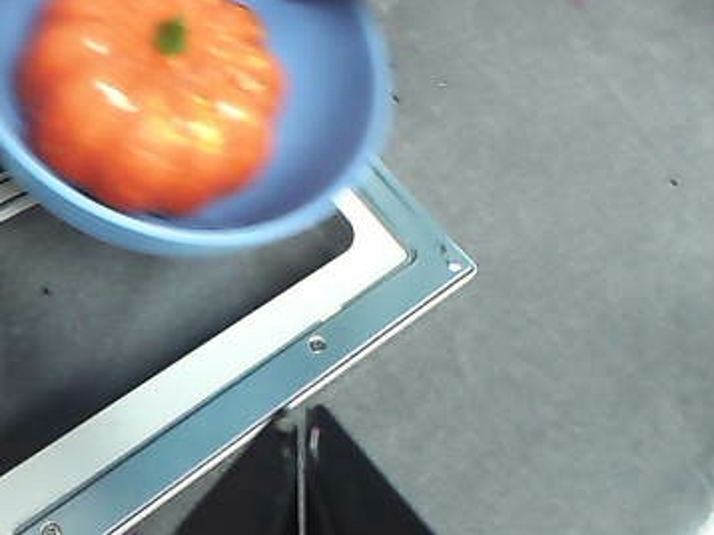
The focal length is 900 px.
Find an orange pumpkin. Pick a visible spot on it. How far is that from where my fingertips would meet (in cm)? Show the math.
Where the fingertips would meet: pixel (310, 436), depth ≈ 12.3 cm
Orange pumpkin: pixel (152, 82), depth ≈ 29.7 cm
Forward = object depth - fingertip depth = 29.7 - 12.3 = 17.4 cm
Right of the fingertips ≈ -5.0 cm
Down from the fingertips ≈ -7.4 cm
Straight-line distance = √(forward² + right² + down²) = √(17.4² + (-5.0)² + (-7.4)²) = 19.6 cm
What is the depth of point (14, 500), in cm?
31.2
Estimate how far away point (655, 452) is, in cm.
42.1
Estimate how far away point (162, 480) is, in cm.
32.6
